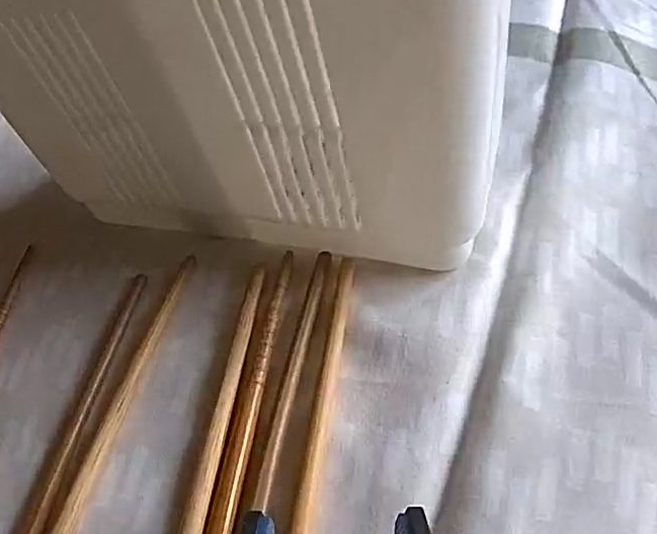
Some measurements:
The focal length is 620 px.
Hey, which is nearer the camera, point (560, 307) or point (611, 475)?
Point (611, 475)

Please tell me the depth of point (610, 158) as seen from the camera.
194 mm

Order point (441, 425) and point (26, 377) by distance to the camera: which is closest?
Point (441, 425)

